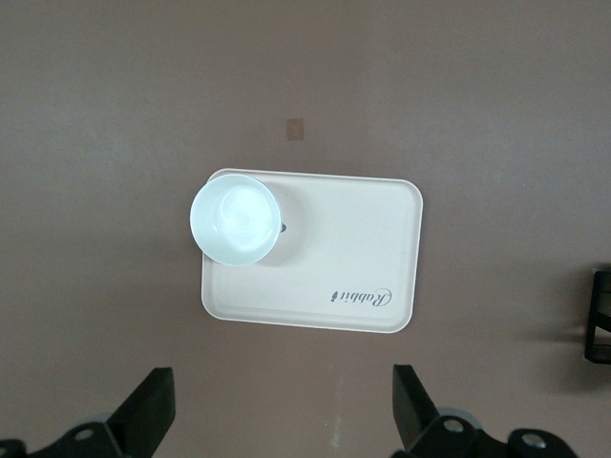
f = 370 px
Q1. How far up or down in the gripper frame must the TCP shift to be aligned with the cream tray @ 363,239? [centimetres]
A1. Offset is 2.2cm up.

